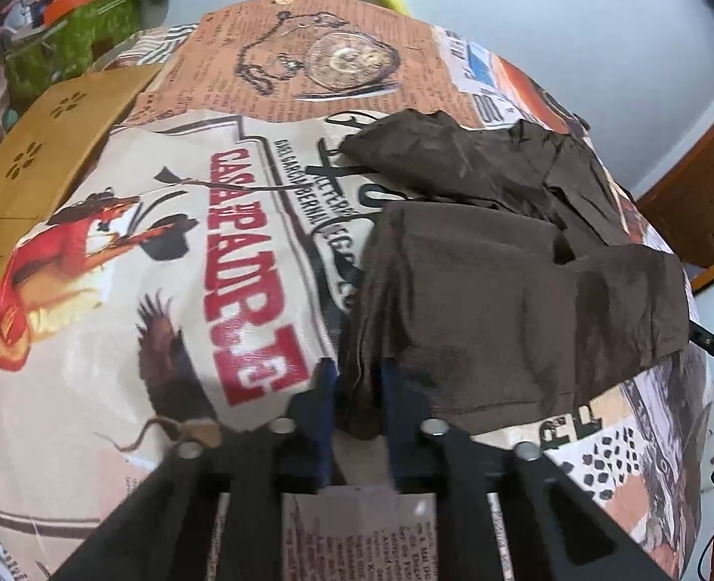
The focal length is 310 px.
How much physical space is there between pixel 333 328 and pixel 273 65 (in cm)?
37.5

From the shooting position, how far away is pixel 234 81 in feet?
0.914

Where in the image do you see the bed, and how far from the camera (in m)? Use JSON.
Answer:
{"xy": [109, 319], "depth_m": 0.115}

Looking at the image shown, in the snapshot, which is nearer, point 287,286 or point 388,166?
point 287,286

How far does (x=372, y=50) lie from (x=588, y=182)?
32.9cm

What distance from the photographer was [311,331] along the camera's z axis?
0.128 meters

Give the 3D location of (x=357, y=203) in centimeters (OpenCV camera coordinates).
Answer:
(0.1, -5.9, 20.0)

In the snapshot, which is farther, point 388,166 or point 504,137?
point 504,137

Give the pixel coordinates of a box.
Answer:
(34, 169)

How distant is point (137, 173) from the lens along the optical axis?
204 millimetres

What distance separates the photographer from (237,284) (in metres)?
0.134

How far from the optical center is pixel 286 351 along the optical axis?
0.122 metres

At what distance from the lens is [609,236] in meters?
0.199

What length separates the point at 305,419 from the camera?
0.262 ft

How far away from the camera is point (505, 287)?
0.127 meters

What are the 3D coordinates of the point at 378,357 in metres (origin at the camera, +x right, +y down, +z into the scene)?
(0.008, 0.026, 0.118)

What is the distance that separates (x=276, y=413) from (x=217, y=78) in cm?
36.7

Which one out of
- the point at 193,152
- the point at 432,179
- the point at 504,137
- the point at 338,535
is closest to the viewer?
the point at 338,535

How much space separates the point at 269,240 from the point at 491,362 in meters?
0.127
